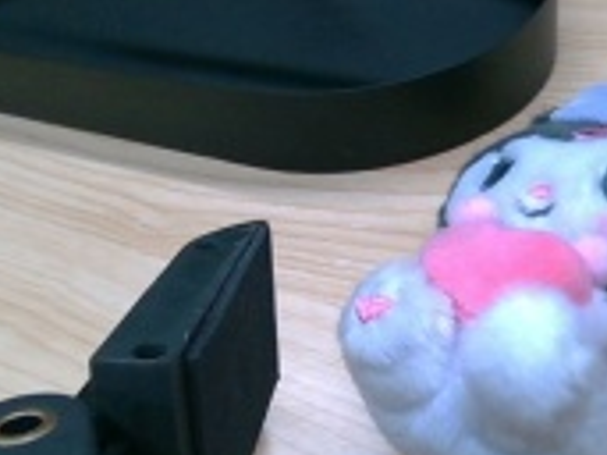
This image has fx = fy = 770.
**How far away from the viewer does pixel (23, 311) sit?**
23.3 cm

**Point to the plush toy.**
(505, 396)

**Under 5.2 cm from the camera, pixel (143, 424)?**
no

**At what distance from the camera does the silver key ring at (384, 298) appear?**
I can't tell, because I don't see any silver key ring.

